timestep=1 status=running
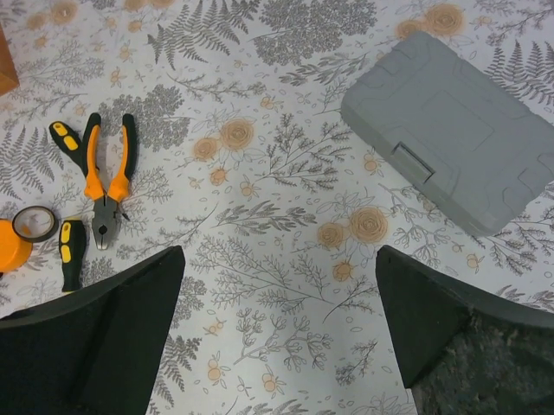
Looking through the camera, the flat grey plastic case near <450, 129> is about 318 mm away.
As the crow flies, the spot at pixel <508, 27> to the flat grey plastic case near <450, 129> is 184 mm.
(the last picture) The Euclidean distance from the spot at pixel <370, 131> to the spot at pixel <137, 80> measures 299 mm.
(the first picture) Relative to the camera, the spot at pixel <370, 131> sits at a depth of 345 mm.
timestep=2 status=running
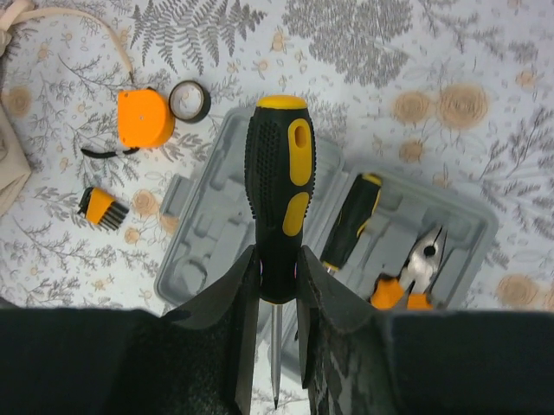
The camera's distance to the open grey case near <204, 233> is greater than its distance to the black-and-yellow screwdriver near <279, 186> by 219 mm.
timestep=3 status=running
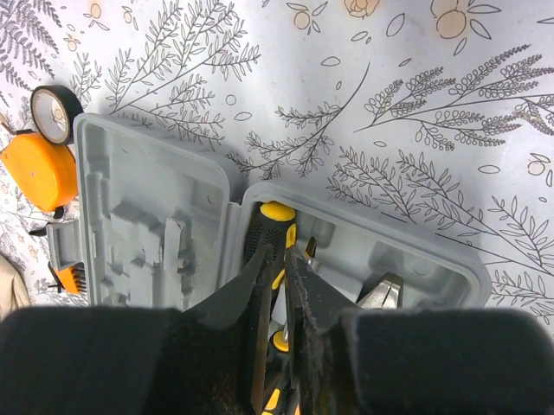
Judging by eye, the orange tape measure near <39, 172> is 253 mm from the camera.
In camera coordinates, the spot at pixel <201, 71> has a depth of 187 mm.
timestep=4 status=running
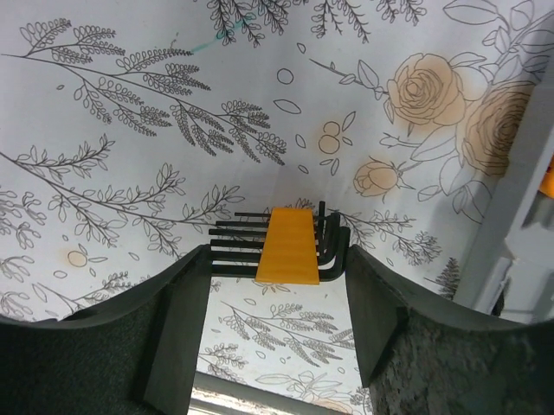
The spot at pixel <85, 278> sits 166 mm from the camera.
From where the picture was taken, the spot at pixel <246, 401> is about 203 mm away.
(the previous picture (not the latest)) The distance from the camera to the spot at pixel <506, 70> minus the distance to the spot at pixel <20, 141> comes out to -120 mm.
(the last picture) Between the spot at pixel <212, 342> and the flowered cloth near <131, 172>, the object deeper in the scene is the spot at pixel <212, 342>.
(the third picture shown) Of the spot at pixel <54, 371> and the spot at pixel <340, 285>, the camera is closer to the spot at pixel <54, 371>.
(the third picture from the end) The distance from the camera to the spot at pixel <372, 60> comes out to 306 mm.
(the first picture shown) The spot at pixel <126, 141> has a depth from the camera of 392 mm.
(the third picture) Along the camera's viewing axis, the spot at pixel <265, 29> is 164 mm out.
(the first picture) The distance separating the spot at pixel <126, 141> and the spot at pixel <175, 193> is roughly 84 mm.
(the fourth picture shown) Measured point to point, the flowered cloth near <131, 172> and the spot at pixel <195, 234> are 39 mm apart.
